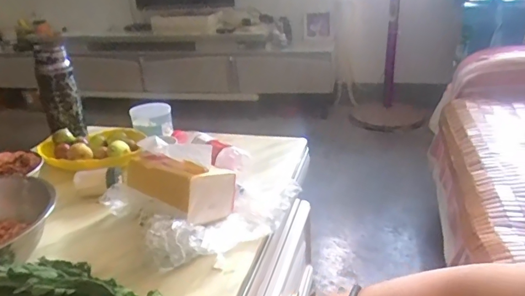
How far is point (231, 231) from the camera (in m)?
0.617
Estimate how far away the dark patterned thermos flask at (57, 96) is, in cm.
92.4
